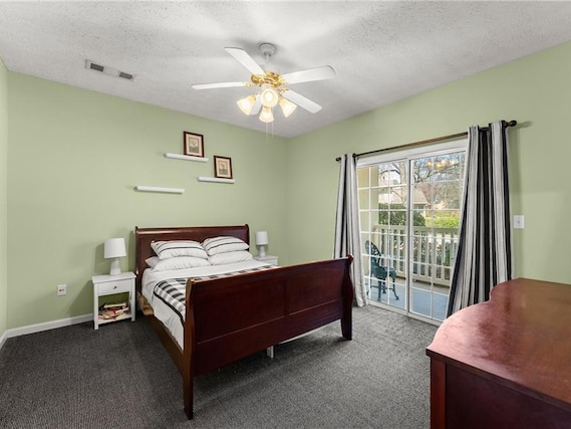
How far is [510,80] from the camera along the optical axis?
8.32 feet

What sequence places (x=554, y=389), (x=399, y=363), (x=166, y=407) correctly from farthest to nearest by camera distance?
(x=399, y=363)
(x=166, y=407)
(x=554, y=389)

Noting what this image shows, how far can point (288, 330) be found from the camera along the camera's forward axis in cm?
239

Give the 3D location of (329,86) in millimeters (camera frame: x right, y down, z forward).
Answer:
(507, -1448, 3153)

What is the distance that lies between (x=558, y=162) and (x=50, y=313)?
522 centimetres

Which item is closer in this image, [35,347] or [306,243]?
[35,347]

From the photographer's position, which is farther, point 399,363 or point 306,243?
point 306,243

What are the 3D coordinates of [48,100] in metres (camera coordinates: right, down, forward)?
(-2.60, -1.25, 3.19)

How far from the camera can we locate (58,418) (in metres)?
1.81

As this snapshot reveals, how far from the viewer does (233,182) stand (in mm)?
4556

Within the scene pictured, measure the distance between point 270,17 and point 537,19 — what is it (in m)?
1.98

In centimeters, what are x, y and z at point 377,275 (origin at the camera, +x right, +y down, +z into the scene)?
(130, 86, 386)

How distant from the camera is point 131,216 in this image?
3688mm

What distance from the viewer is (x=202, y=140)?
4229 millimetres

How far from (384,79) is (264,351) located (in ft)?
9.88

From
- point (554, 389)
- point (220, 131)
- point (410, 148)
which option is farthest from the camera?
point (220, 131)

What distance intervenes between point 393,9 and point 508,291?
6.55 feet

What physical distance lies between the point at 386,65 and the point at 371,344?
2.72 meters

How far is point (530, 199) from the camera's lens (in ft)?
7.91

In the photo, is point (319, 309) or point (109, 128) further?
point (109, 128)

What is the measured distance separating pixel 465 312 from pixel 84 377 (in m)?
2.72

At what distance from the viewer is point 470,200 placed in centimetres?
269

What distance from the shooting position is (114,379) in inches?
87.5
